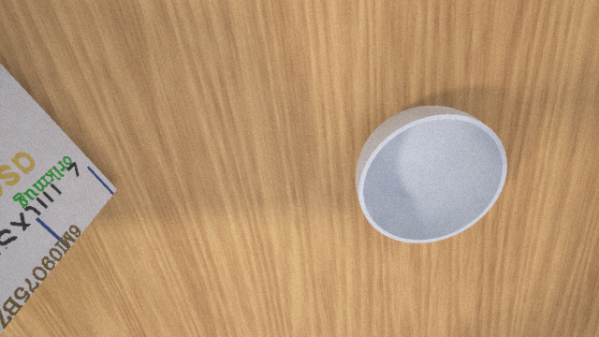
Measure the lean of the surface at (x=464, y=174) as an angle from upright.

Approximately 29°

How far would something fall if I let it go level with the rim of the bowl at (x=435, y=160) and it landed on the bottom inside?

Approximately 0.032 metres

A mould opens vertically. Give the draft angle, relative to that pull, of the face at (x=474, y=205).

Approximately 5°

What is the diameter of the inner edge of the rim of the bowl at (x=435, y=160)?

Approximately 0.076 metres

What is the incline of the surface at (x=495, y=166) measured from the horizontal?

Approximately 87°

